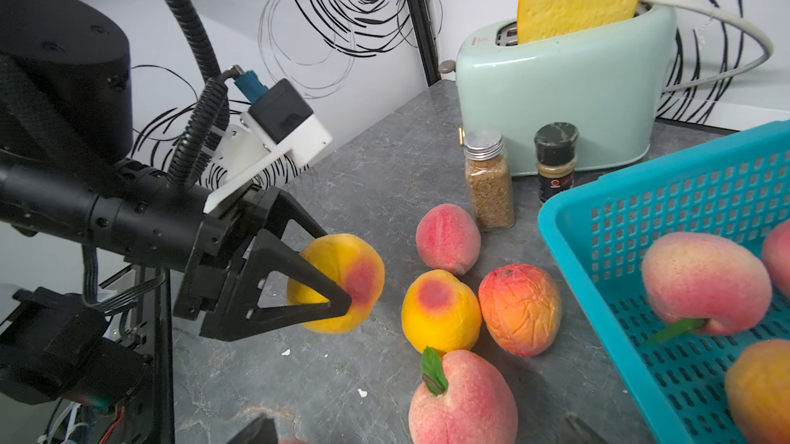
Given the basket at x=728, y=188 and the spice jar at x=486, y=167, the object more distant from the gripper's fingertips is the basket.
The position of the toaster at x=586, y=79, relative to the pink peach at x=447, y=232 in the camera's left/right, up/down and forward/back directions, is 14.8 centimeters right, 15.1 centimeters up and 0.4 centimeters forward.
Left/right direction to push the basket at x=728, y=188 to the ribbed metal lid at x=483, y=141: left.
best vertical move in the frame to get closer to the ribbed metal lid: up
